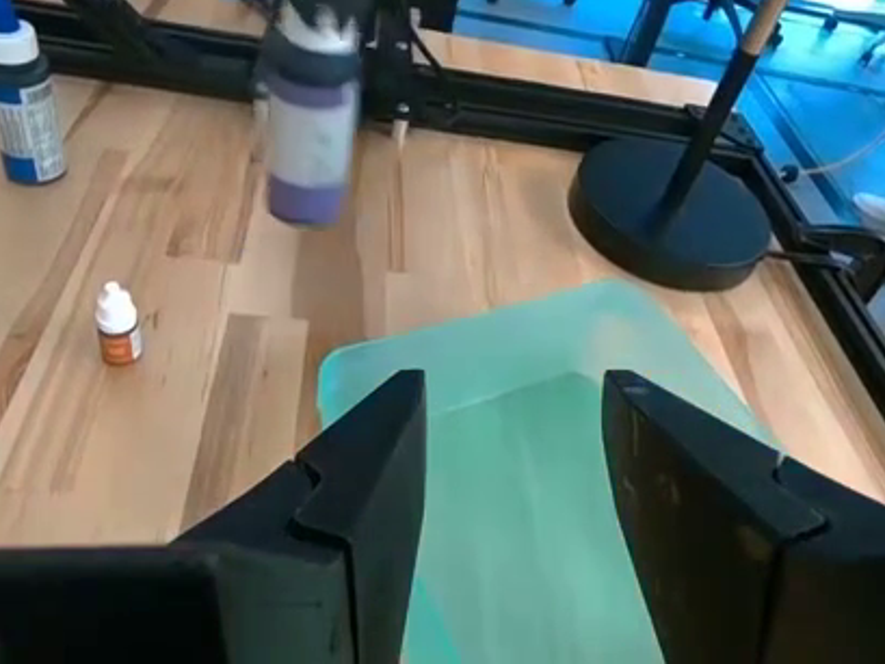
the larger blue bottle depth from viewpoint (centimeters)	39
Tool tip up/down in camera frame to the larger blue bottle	up
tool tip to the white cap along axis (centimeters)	14
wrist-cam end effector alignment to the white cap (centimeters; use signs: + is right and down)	-5, -5
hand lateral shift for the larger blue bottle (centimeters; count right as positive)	-26
